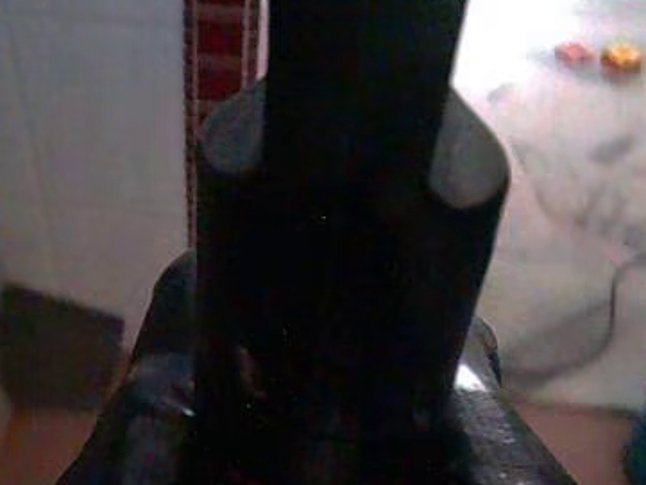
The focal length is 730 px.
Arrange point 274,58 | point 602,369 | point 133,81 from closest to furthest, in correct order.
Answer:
point 274,58
point 133,81
point 602,369

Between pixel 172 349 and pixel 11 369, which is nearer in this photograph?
pixel 172 349

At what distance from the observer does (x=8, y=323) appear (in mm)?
917

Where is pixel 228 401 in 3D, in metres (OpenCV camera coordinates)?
(-0.009, 0.015, 0.066)

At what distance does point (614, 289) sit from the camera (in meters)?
1.233

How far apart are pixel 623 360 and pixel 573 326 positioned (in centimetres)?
8.6

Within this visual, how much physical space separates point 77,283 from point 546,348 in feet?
2.225

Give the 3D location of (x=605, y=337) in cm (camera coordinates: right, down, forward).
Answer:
(42.4, 14.5, 114.6)

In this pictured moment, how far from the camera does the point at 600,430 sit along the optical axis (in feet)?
3.311

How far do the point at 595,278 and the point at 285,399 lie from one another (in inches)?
49.84

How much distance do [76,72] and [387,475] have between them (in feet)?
2.411

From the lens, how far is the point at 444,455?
0.226ft

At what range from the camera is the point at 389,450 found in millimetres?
68

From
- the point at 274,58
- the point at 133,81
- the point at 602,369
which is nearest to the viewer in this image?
the point at 274,58

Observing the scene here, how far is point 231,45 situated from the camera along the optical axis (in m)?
0.700

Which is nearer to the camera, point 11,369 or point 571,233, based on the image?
point 11,369

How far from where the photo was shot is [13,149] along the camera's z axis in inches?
31.43

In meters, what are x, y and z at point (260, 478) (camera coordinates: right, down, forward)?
(-0.006, 0.023, 0.070)

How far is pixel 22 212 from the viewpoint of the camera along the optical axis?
2.804 feet

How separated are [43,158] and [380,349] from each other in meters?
0.815

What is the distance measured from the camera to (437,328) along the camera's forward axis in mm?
61

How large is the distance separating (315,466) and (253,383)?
0.43 inches
